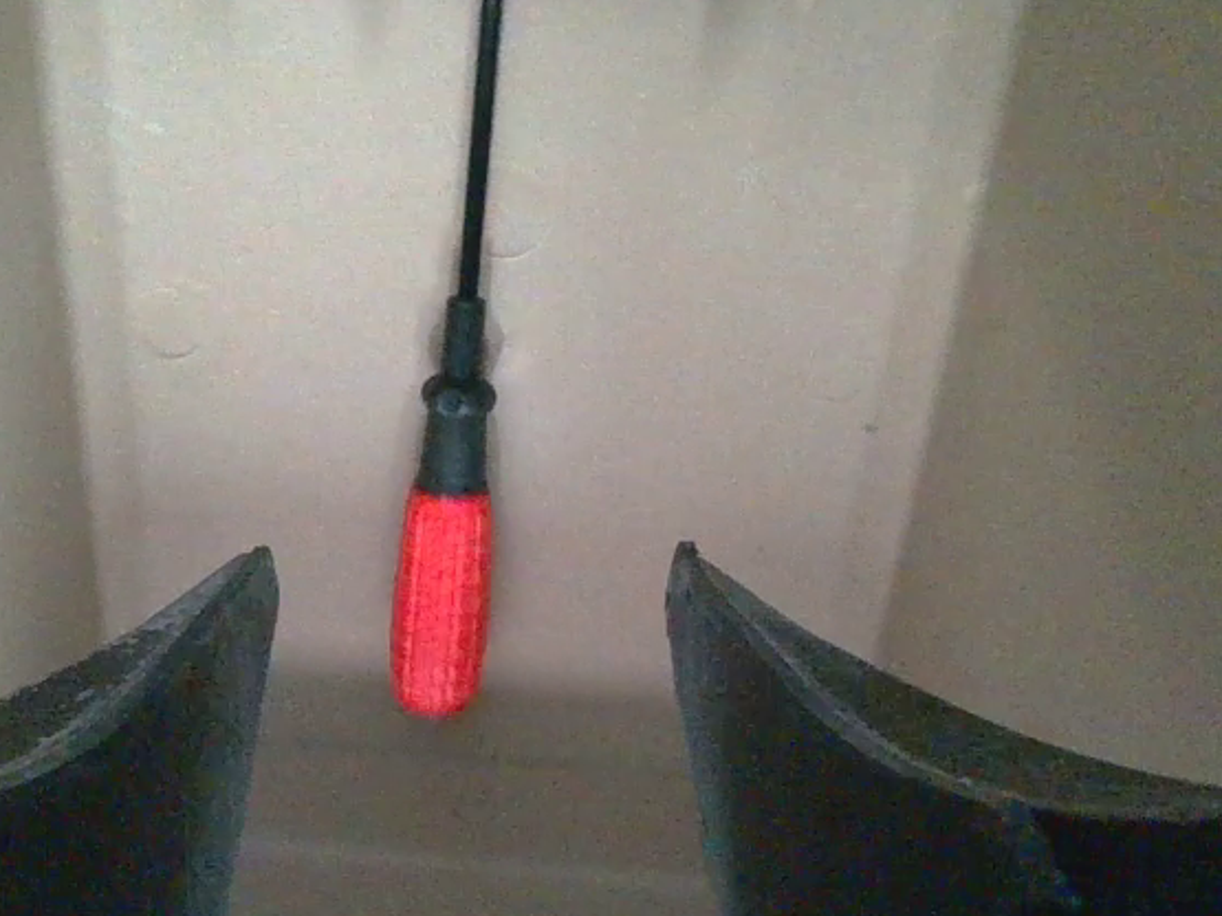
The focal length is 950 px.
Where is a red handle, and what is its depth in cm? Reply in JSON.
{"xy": [437, 630], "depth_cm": 22.8}
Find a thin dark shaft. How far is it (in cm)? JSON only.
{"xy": [489, 7], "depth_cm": 19.0}
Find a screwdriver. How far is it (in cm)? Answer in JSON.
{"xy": [443, 564], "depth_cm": 22.3}
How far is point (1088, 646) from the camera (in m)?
0.159
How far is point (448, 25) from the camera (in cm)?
19.3
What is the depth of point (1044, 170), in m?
0.179
